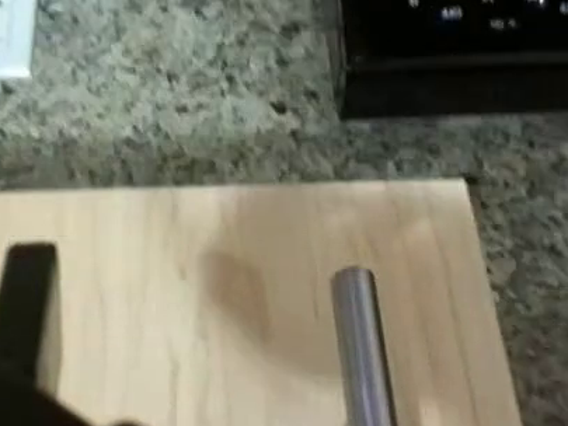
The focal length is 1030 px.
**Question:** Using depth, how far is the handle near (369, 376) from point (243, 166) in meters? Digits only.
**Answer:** 0.460

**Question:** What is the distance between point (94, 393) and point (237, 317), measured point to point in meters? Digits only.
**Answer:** 0.047

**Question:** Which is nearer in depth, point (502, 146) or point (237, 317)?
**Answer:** point (237, 317)

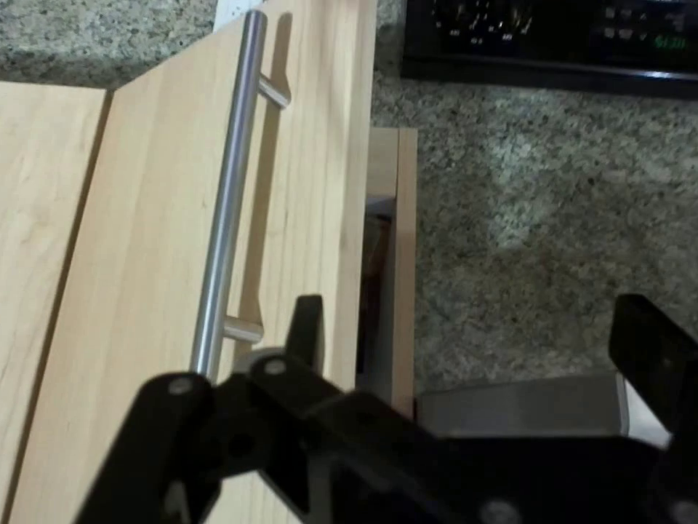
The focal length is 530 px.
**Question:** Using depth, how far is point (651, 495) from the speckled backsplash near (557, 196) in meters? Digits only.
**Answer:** 0.721

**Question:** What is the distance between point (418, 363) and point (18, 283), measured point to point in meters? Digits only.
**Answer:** 0.435

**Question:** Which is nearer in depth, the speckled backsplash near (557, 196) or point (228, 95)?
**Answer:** point (228, 95)

